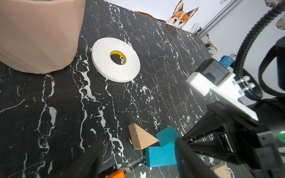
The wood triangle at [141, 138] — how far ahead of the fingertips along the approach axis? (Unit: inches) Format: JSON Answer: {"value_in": 2.0}
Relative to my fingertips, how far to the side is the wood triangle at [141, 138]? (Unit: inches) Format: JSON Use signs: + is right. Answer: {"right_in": 0.1}
